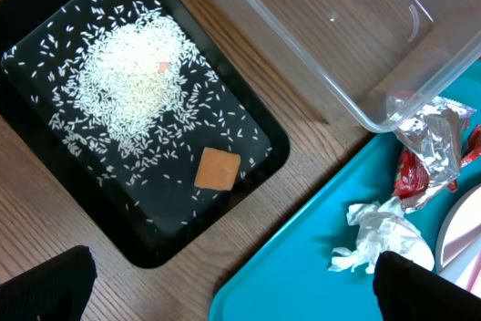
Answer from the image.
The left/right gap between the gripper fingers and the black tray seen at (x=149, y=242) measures 88 millimetres left.
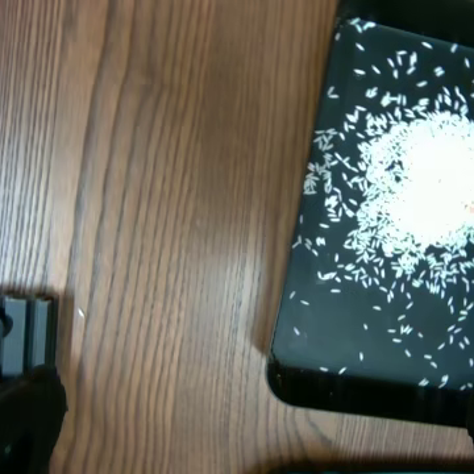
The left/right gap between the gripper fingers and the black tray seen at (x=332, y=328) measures 47 millimetres right.
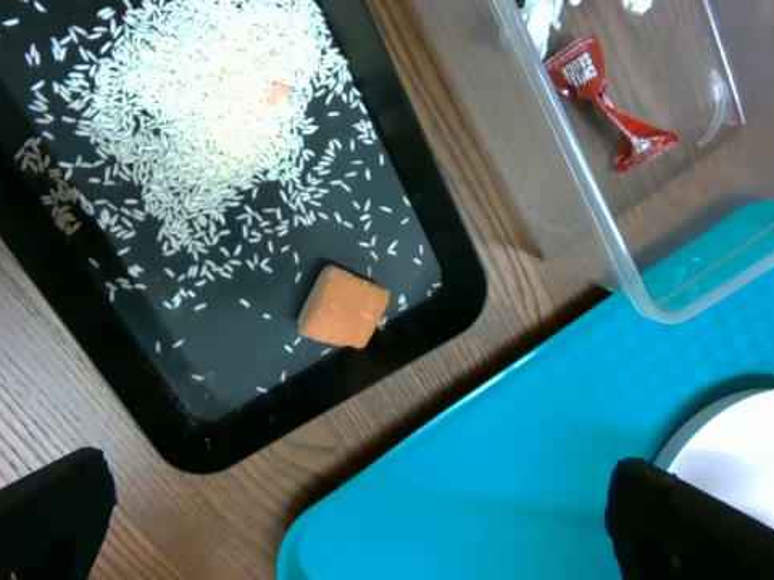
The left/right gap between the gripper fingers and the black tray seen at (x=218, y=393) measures 80 millimetres left.
